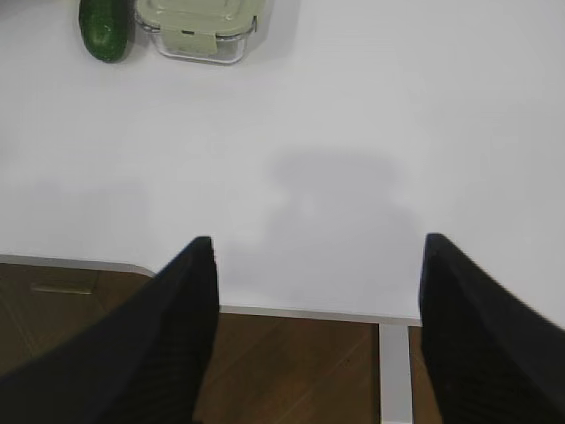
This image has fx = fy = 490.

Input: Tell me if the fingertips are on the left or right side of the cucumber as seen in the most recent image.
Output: right
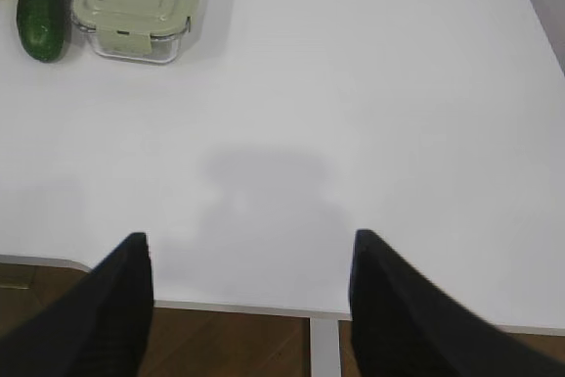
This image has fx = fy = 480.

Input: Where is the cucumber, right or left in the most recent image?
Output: left
